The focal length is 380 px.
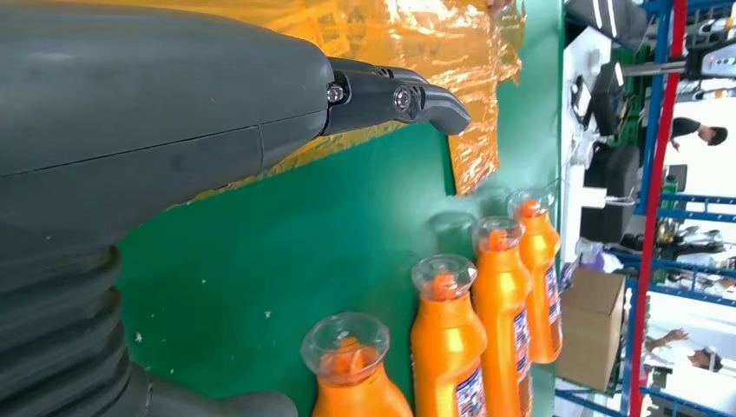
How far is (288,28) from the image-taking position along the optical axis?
0.227m

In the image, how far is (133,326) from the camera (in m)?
0.176

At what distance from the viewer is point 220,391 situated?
0.708ft
